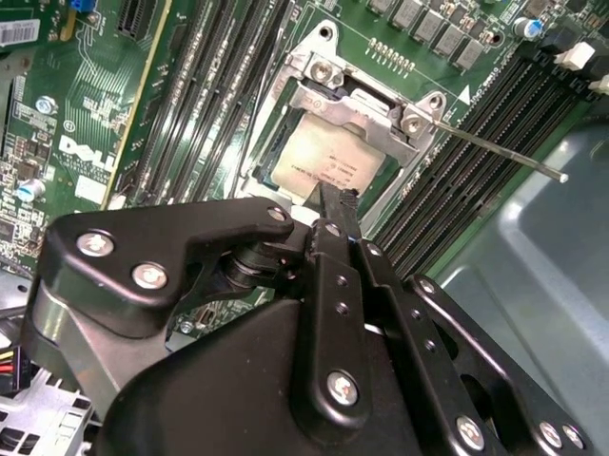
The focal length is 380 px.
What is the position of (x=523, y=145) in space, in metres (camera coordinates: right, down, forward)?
(0.102, -0.037, 0.173)

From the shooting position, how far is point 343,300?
0.09 m

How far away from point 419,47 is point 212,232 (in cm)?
11.9

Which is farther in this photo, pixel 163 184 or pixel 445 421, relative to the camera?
pixel 163 184

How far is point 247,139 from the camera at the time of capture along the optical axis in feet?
0.56

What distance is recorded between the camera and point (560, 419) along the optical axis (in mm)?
87

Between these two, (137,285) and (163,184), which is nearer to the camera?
(137,285)

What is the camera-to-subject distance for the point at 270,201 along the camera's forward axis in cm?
11.9

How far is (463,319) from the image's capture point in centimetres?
11.2

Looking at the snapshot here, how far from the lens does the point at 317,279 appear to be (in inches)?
3.54

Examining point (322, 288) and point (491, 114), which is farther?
point (491, 114)

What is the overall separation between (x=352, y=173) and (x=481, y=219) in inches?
3.01

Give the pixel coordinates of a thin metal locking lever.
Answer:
(504, 153)

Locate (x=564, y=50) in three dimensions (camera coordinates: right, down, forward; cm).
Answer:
(9.6, -6.4, 13.6)

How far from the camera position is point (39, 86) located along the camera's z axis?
15.9 centimetres

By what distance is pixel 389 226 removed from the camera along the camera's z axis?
0.20 m

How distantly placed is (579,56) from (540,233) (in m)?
0.07

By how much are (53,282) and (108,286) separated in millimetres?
12

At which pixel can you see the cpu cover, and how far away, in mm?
[361,113], 157 mm
